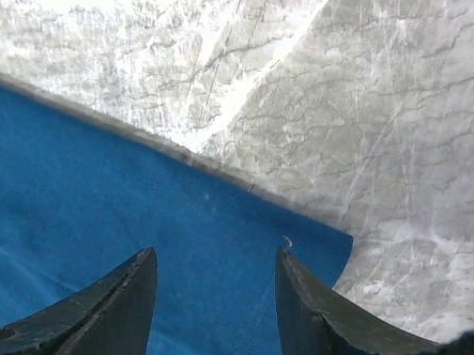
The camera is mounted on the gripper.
How far is it, along the gripper's heading, from the fingertips to the blue cloth at column 12, row 203?
56 millimetres.
In this picture, the blue cloth at column 12, row 203 is left of the gripper or right?
Left.
